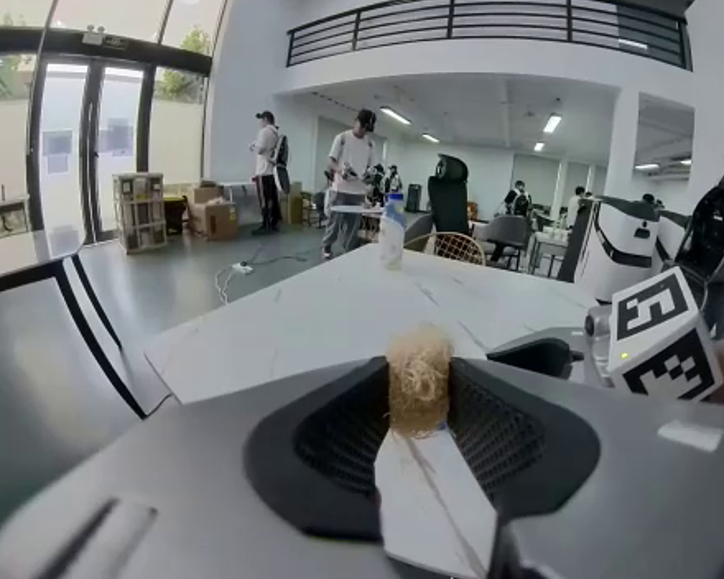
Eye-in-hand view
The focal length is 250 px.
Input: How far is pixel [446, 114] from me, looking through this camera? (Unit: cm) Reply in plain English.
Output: In camera coordinates, pixel [446, 114] has a depth of 368.1cm.
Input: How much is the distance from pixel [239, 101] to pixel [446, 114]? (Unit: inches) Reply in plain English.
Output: Pixel [239, 101] and pixel [446, 114] are 143.6in apart.
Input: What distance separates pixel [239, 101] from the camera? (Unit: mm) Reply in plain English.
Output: The camera is separated from pixel [239, 101] by 3142mm.
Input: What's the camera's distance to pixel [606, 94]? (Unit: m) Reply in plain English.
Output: Pixel [606, 94] appears at a camera distance of 1.447m.
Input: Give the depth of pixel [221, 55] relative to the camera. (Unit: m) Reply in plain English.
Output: The range from the camera to pixel [221, 55] is 2.546m.
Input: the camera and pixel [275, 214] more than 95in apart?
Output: Yes
